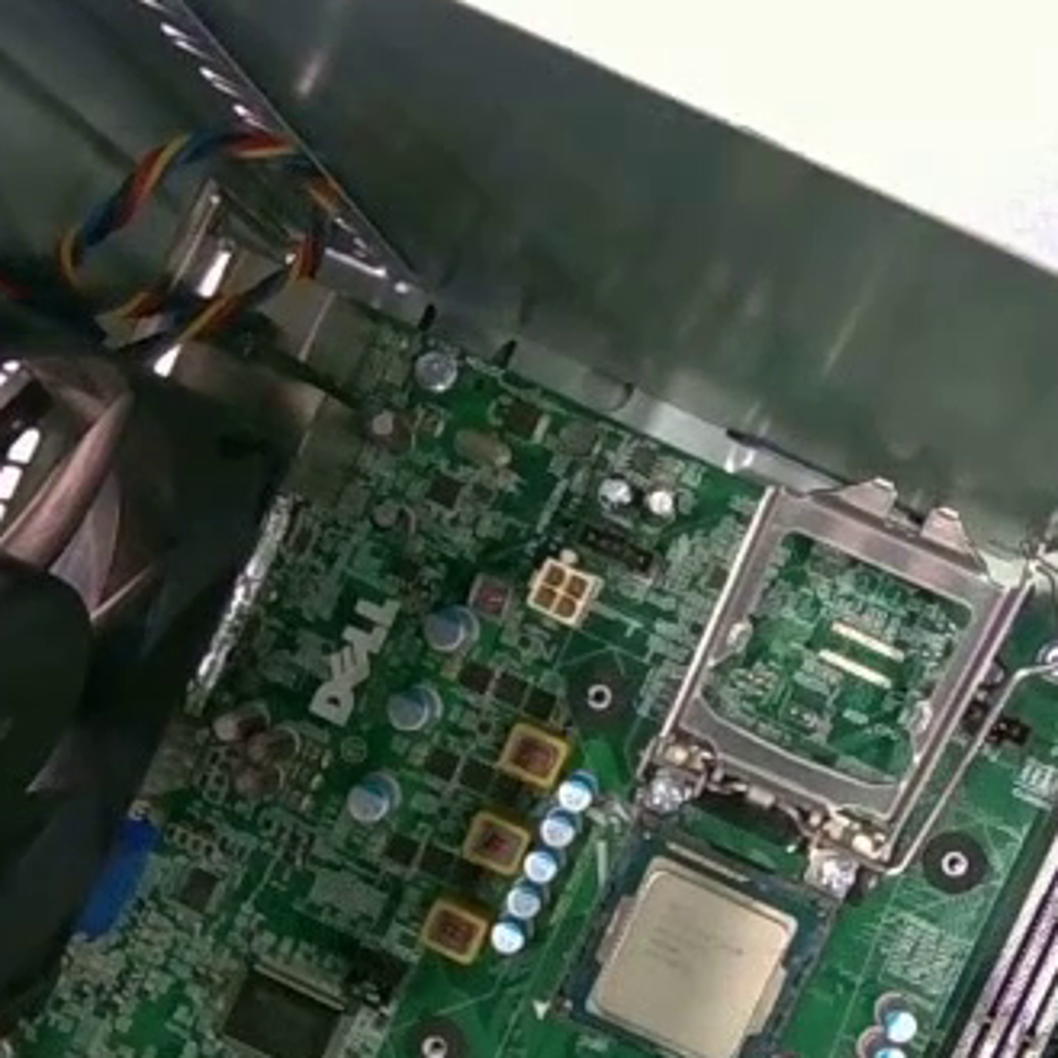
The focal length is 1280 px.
In the depth comparison of the grey power supply box and the green motherboard, the closer one is the grey power supply box.
The width across the cpu works out to 3 centimetres.
In this image, the depth of the cpu is roughly 24 centimetres.
